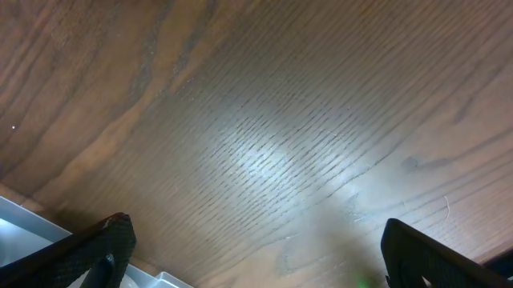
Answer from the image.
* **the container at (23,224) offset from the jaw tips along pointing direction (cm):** 10.6
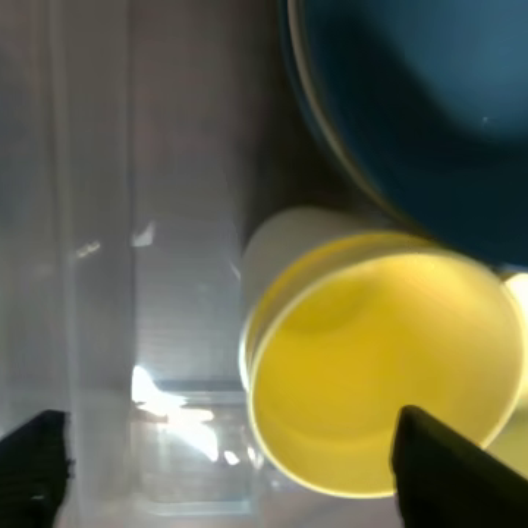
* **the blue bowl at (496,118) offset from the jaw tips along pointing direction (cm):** 13.0
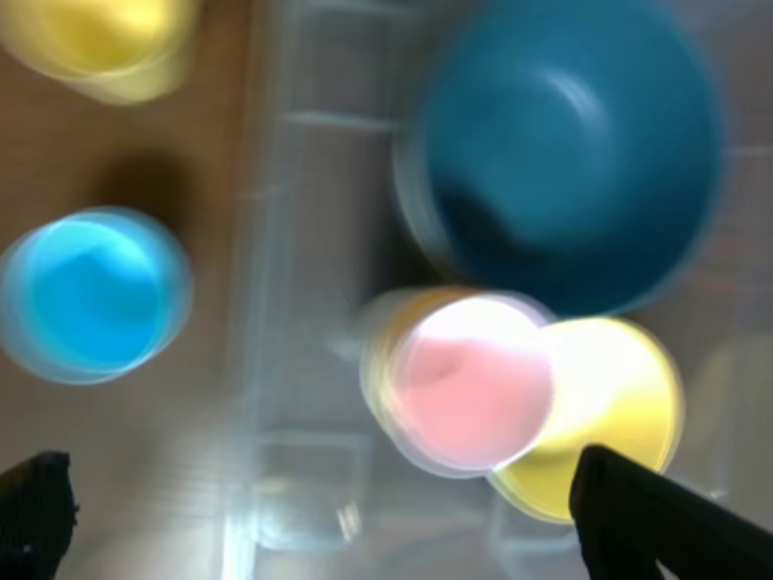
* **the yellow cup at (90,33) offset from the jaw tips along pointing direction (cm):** 22.0
